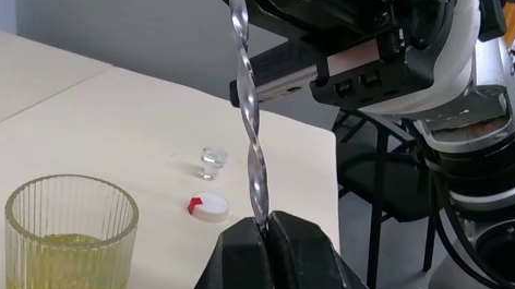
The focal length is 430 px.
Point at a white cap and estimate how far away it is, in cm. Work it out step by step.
Position in the image: (207, 207)
Edges: (189, 201), (227, 212)
Size in pixels = √((227 - 189)² + (212 - 201)²) = 40 px
Real size ≈ 3.8 cm
Depth = focal length × real size / size in pixels = 430 × 3.8 / 40 = 40.9 cm
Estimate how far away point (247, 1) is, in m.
0.122
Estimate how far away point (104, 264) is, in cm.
22.7
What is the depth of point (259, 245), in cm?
7.6
